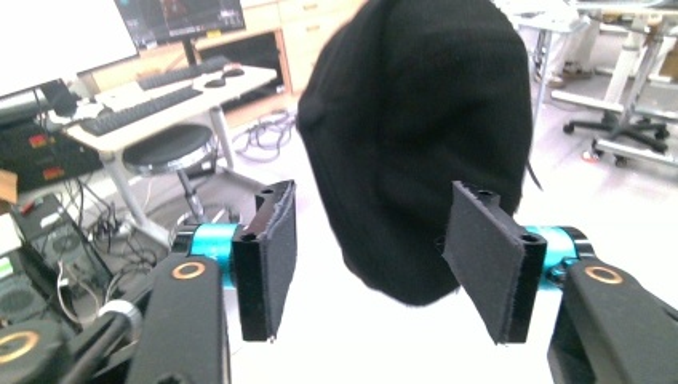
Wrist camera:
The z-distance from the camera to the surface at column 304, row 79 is 2.9 m.
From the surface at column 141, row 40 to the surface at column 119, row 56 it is 0.2 m.
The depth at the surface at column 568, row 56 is 2.8 m.
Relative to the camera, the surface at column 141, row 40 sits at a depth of 1.5 m.
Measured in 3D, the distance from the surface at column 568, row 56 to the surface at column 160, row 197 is 3.2 m.
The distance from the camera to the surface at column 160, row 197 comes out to 2.0 m.
